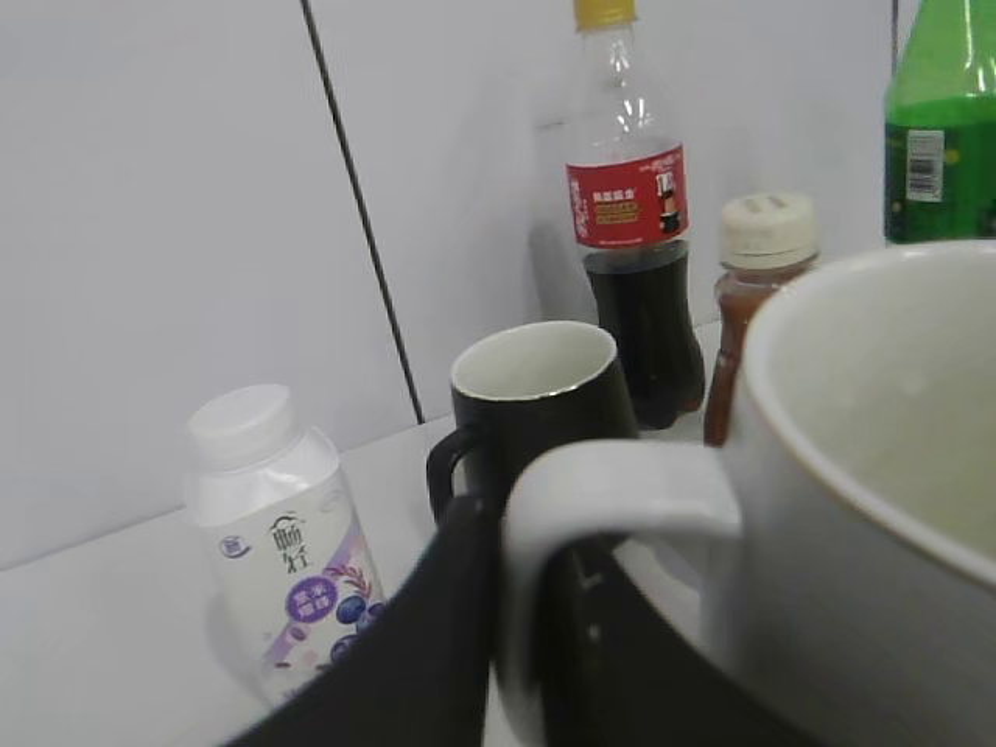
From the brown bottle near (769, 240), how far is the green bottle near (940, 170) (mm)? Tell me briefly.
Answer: Looks like 160 mm.
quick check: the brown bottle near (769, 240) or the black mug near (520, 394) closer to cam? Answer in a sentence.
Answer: The closer one is the brown bottle.
